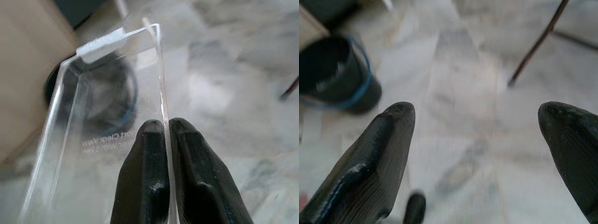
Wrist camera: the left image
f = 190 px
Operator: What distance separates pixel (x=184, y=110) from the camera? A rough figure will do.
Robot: 32in.
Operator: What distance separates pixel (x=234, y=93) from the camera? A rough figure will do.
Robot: 32in.
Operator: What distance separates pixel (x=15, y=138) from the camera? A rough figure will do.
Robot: 32in.
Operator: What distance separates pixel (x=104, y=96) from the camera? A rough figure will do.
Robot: 6in.
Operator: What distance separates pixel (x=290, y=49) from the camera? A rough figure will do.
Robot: 33in.
